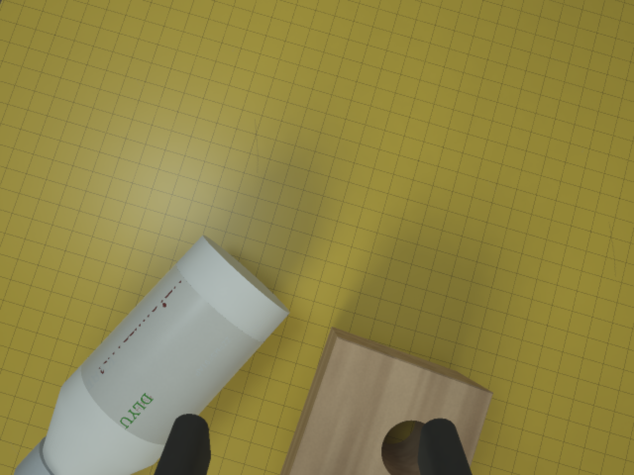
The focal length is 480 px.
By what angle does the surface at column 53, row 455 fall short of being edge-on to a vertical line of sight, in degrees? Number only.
58
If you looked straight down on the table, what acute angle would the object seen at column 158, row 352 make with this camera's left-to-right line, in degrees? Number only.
48
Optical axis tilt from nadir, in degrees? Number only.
6
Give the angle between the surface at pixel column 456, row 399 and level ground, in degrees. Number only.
0
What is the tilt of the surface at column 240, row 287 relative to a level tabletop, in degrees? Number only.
9
